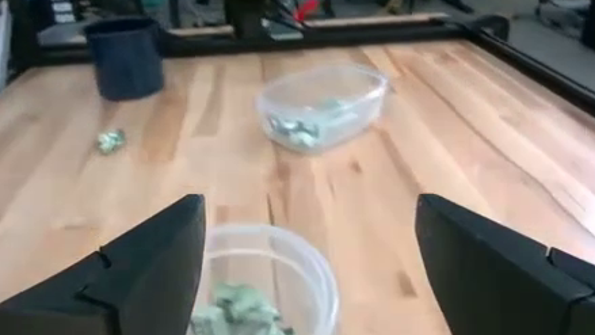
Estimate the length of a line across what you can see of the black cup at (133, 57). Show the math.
True size ≈ 8.1 cm
Endpoints: (94, 63), (160, 54)
Size in pixels = √((160 − 94)² + (63 − 54)²) = 67 px
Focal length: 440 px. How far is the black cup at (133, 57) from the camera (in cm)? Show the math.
Distance = focal length × true size ÷ size in pixels = 440 × 8.1 ÷ 67 = 53.2 cm
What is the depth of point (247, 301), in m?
0.246
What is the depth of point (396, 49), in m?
0.710
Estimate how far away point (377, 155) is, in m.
0.426
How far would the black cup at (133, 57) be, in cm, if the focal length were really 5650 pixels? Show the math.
Distance = focal length × true size ÷ size in pixels = 5650 × 8.1 ÷ 67 = 683.1 cm
